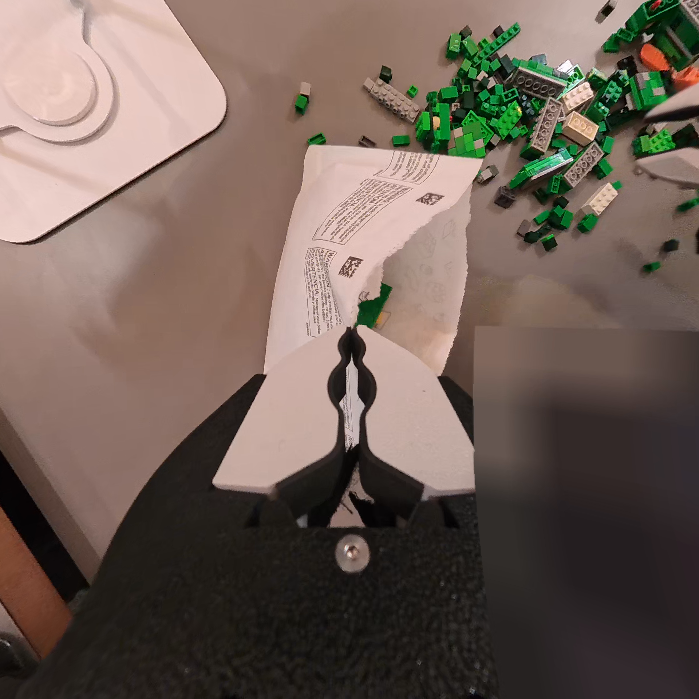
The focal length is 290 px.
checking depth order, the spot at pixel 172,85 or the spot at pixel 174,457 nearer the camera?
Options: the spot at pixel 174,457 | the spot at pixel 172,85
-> the spot at pixel 174,457
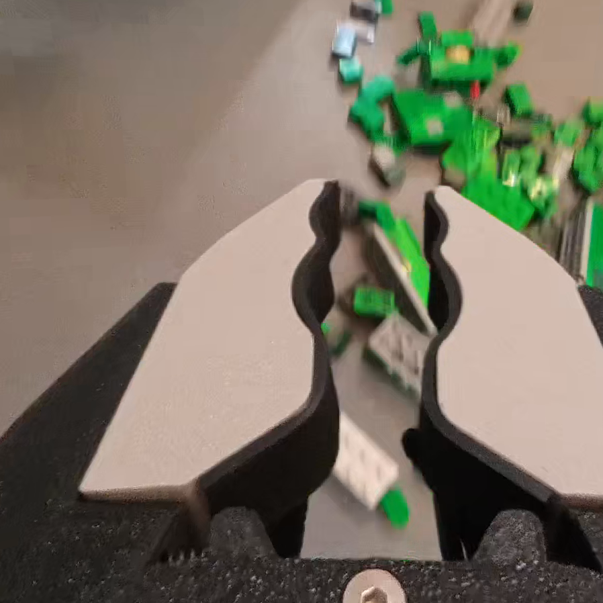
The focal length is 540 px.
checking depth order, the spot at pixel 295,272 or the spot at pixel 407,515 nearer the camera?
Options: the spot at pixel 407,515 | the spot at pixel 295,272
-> the spot at pixel 295,272
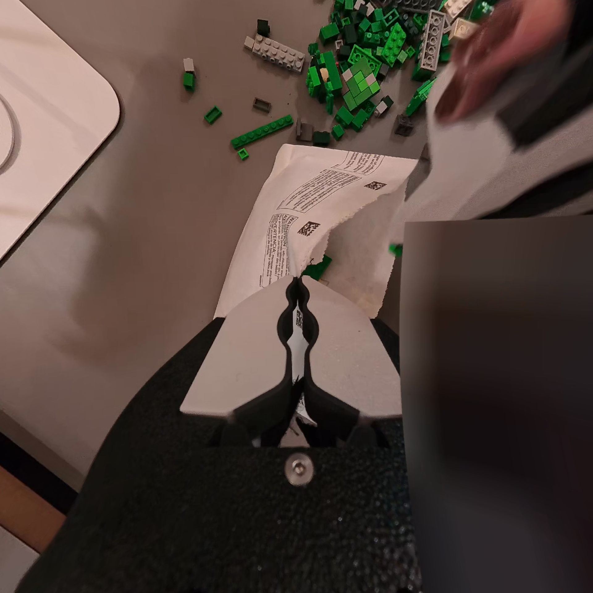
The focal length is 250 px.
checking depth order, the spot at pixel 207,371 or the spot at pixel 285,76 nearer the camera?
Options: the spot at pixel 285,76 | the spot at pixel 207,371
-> the spot at pixel 207,371
